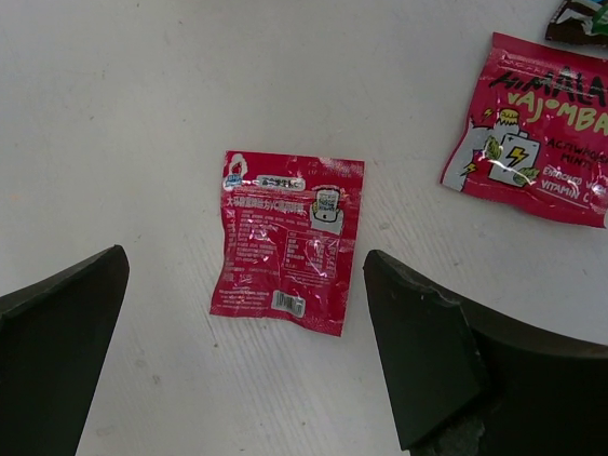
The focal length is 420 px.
Query: Which way, and how far, should the hand shift sideways to be centered on the dark candy wrapper at pixel [580, 19]?
Result: Should be 7.3 in to the right.
Query: Is the red pouch at pixel [289, 206] beyond where the jaws end up after a 6.6 in advance along their pointing direction? Yes or no?
Result: no
Query: how much further forward from the jaw tips to the dark candy wrapper at pixel [580, 19]
Result: 6.1 in in the pointing direction.
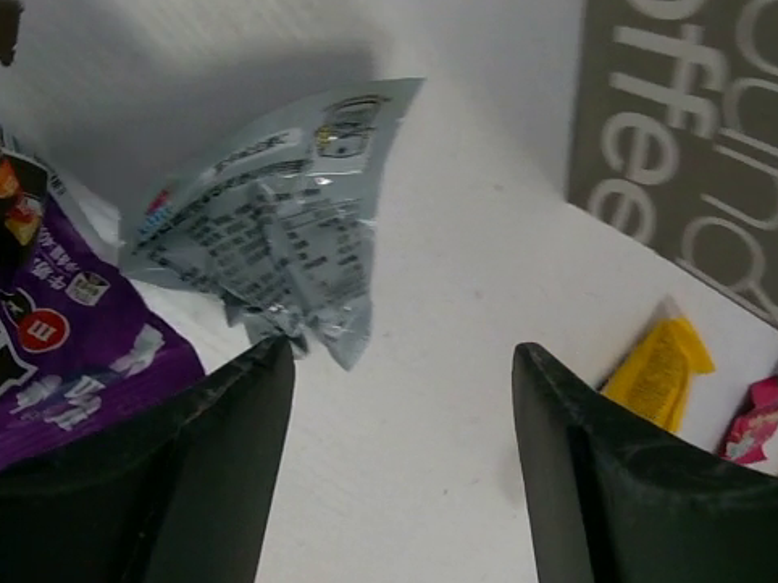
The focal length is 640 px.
Query: Which way, and how far, should the hand shift sideways to be centered on the purple candy packet at pixel [49, 352]?
Result: Should be 3.1 in to the left.
